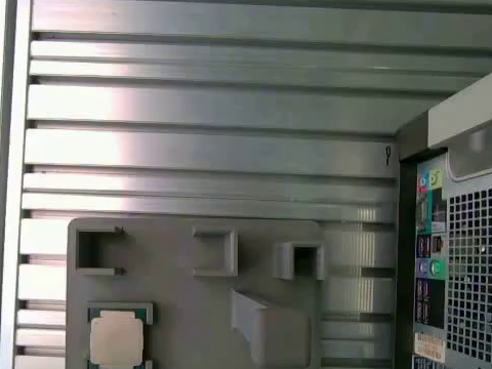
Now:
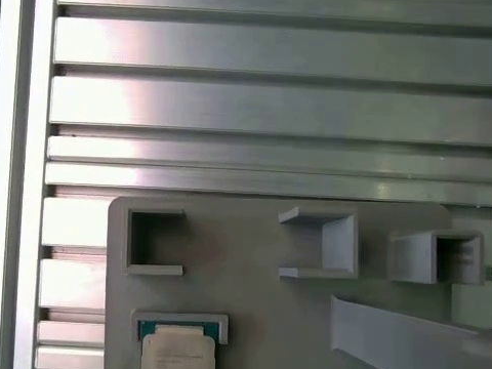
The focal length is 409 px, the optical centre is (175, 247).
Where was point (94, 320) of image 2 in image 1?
[61, 308]
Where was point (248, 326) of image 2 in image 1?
[170, 312]
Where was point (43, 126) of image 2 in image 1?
[20, 166]
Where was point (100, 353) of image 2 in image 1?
[63, 332]
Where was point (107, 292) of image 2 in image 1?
[67, 288]
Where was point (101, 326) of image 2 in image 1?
[64, 313]
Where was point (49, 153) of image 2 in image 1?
[25, 186]
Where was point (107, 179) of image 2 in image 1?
[70, 205]
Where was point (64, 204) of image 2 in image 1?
[36, 223]
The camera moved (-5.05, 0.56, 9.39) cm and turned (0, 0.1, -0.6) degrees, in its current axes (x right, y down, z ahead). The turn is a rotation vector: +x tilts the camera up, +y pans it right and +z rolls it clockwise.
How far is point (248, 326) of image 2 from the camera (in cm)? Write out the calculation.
Match in image 1: (170, 312)
Lens distortion: small
Without the rotation = (170, 312) rotated by (0, -0.1, 0.6) degrees = (169, 312)
Shift in x = 169 - 248 = -79 px
Pixels from centre = 169 - 175 = -6 px
Depth = (focal length · move right - pixels from centre · move ahead) / shift = (409 · (-5.05) - (-6) · 9.39) / (-79) = (-2065.45 - (-56.34)) / (-79) = -2009.11 / (-79) = 25.4 cm
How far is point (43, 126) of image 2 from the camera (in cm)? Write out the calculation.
Match in image 1: (20, 166)
Lens distortion: small
Without the rotation = (20, 166) rotated by (0, -0.1, 0.6) degrees = (20, 164)
Shift in y = 164 - 126 = 38 px
Pixels from centre = 164 - 247 = -83 px
Depth = (focal length · move down - pixels from centre · move ahead) / shift = (409 · 0.56 - (-83) · 9.39) / 38 = (229.04 - (-779.37)) / 38 = 1008.41 / 38 = 26.5 cm
